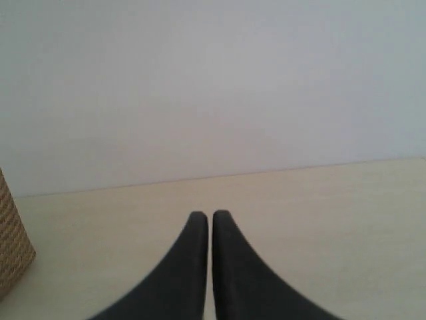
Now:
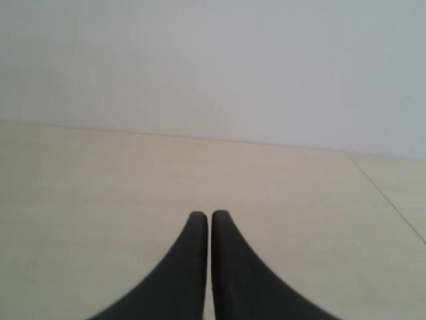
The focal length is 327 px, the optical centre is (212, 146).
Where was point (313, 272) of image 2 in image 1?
[411, 299]
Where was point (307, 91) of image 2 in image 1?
[361, 105]
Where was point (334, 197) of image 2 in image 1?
[418, 211]
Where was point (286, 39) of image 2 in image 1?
[325, 61]
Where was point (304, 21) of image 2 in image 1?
[339, 39]
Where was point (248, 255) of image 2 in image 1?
on the gripper
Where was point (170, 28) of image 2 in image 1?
[211, 78]
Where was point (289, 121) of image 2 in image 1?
[348, 139]
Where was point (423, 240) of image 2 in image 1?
out of view
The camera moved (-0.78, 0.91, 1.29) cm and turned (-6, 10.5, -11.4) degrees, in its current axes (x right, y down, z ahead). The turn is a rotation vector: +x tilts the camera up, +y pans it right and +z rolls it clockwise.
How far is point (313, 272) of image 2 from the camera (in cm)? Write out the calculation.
Match in image 1: (411, 299)
Lens distortion: small
Without the rotation = (411, 299) rotated by (6, -10.5, 11.4) degrees = (304, 275)
Parallax in x = 304 - 313 = -9 px, too small to triangulate
Depth by eye ≈ 40.1 cm
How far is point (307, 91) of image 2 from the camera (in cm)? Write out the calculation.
Match in image 1: (361, 105)
Lens distortion: small
Without the rotation = (361, 105) rotated by (6, -10.5, 11.4) degrees = (303, 97)
Parallax in y = 97 - 91 = 6 px, too small to triangulate
Depth by eye ≈ 65.9 cm
